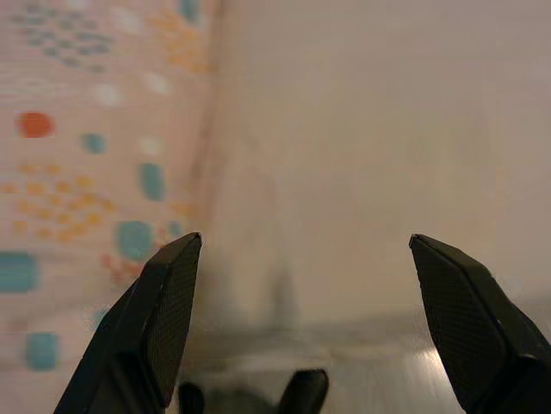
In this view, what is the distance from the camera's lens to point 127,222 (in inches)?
9.12

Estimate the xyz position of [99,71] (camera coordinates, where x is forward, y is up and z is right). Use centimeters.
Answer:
(25.7, 9.7, -13.1)

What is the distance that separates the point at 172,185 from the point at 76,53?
0.118 metres

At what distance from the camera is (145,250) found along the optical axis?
230 millimetres

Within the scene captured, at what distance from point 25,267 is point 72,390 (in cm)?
17.2

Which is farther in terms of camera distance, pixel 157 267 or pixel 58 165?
pixel 58 165

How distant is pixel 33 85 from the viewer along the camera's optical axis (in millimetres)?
243

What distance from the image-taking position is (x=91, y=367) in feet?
0.211

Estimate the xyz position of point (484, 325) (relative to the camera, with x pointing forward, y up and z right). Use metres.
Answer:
(0.073, -0.026, 0.044)

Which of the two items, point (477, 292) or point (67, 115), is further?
point (67, 115)

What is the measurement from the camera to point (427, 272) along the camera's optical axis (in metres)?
0.102

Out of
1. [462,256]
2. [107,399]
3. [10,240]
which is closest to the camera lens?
[107,399]

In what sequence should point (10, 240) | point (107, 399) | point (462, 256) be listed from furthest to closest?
point (10, 240), point (462, 256), point (107, 399)

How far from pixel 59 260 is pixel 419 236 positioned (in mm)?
199

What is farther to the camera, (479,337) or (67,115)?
(67,115)

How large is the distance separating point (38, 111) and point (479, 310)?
0.909ft

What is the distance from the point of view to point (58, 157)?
0.229m

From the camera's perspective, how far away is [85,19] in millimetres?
261

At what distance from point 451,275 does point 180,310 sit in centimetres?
7.0

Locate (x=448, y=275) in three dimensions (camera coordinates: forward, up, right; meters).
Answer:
(0.088, -0.019, 0.044)

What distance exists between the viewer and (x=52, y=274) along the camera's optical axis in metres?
0.200

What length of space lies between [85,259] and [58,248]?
16 mm

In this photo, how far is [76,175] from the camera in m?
0.228
